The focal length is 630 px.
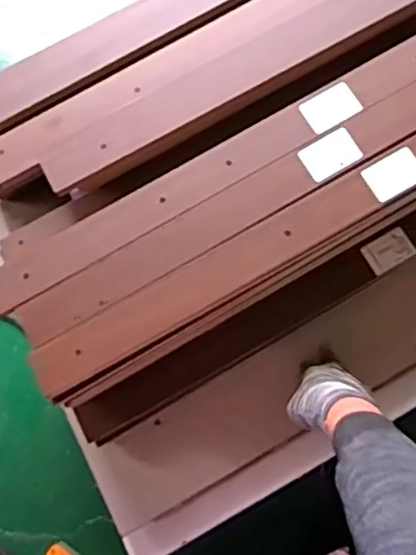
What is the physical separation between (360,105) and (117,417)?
47.3 centimetres

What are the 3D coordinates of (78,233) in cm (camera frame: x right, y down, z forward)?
(-14.4, -5.1, 70.5)

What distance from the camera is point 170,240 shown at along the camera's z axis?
69.3cm

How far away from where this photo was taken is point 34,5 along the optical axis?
1634 mm

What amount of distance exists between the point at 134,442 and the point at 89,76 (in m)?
0.466

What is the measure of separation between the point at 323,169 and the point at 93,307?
0.954 feet

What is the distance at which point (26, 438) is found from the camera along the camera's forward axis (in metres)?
1.400

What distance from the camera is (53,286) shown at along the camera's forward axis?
0.691m

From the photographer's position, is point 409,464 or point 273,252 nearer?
point 409,464

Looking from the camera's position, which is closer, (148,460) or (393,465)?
(393,465)

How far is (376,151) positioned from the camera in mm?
687

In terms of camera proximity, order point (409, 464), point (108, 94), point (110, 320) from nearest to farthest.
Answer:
point (409, 464)
point (110, 320)
point (108, 94)

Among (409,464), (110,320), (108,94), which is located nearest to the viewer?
(409,464)

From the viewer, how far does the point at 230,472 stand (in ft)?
2.786

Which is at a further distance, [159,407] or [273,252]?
[159,407]

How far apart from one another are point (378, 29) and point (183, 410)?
53.0 cm

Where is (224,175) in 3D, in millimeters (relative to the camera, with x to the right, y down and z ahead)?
(19, -115, 696)

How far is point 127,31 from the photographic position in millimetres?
810

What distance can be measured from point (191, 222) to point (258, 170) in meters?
0.095

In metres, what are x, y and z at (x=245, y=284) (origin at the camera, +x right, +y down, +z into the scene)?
(0.042, 0.005, 0.697)

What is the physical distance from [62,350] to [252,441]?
29.7 cm

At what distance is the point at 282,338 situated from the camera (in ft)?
2.694

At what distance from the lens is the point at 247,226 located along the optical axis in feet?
2.263
